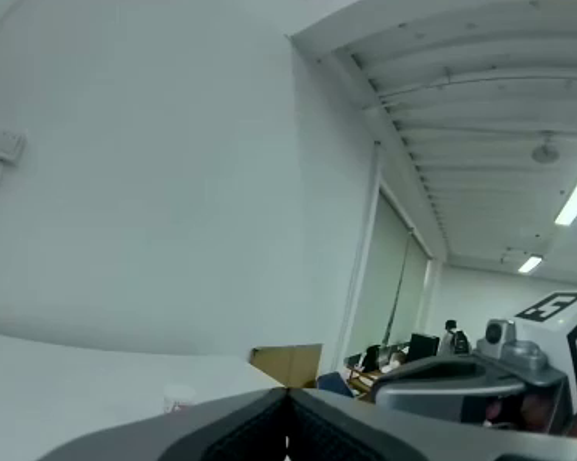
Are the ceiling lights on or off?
Switched on
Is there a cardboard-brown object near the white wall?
Yes, a cardboard-brown object stands near the white wall.
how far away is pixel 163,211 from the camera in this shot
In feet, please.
approx. 2.4 ft
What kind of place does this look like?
An indoor office or lab
